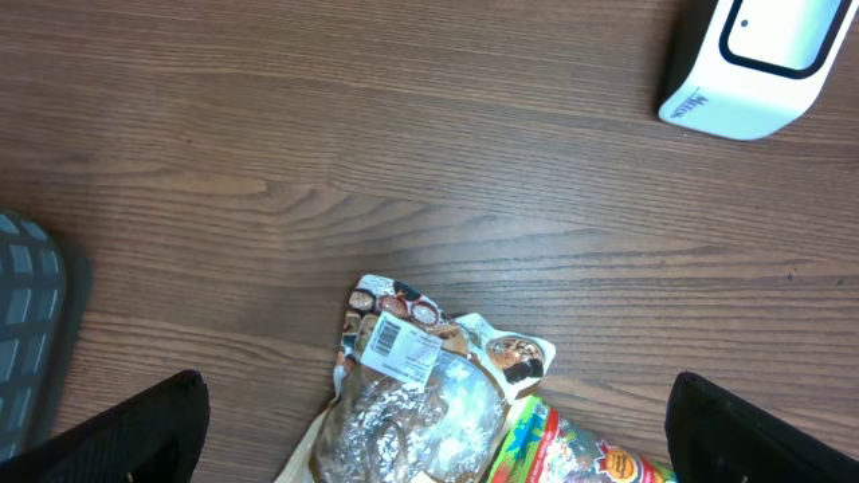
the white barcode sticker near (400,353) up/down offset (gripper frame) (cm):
13.2 down
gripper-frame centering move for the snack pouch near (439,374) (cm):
0.5 right, 14.4 down
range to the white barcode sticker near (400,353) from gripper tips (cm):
21.6
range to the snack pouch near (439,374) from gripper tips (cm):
21.6
